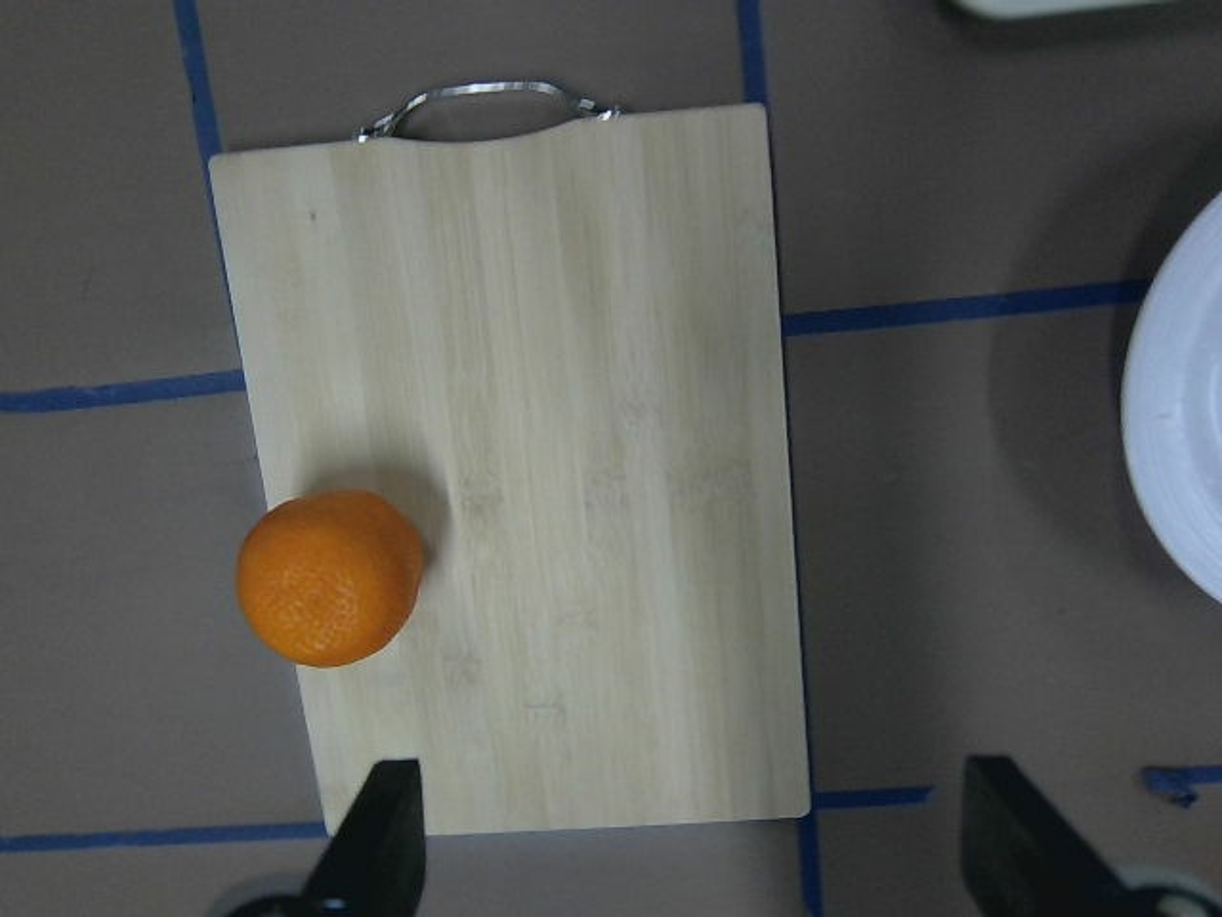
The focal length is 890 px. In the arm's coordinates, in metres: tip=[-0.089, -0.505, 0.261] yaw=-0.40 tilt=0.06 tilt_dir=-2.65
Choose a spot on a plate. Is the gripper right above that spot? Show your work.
Plate: at (1173, 371)
Spot straight below the gripper: (667, 497)
Gap right in the picture ≈ 0.209 m
Gap up in the picture ≈ 0.056 m
Picture right, in the arm's axes = (cos(yaw), sin(yaw)) = (cos(-0.40), sin(-0.40)) = (0.921, -0.389)
Picture up, in the arm's axes = (-sin(yaw), cos(yaw)) = (0.389, 0.921)
Move = gap right · picture right + gap up · picture up = 0.209 · (0.921, -0.389) + 0.056 · (0.389, 0.921) = (0.214, -0.030) m
Target = tip + move = (-0.089, -0.505) + (0.214, -0.030) = (0.125, -0.535) m
Length of the move = √(0.214² + (-0.030)²) = 0.216 m
Lined up (within 0.02 m)? 0.216 ≥ 0.02, so no
